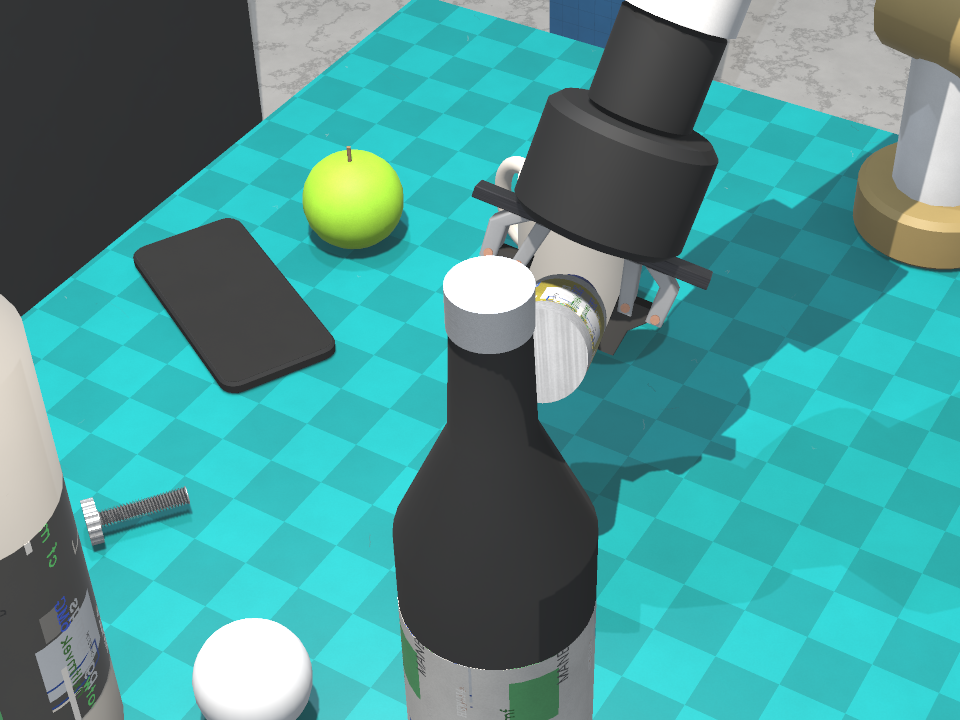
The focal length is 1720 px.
Give the depth of the bolt at pixel (128,511) relative to the camera. Give it in inches.
34.6 inches.
Depth check: is pixel (558,688) in front of pixel (254,163) from the camera's point of view?
Yes.
The bottle at pixel (495,529) or pixel (157,280): which one is farther away from the camera?
Pixel (157,280).
Would you say pixel (116,693) is behind pixel (798,71), depth-wise, from the camera's view?
No.
For this image, determine the depth of the ball at pixel (252,673). Give it in inches.
29.8 inches.
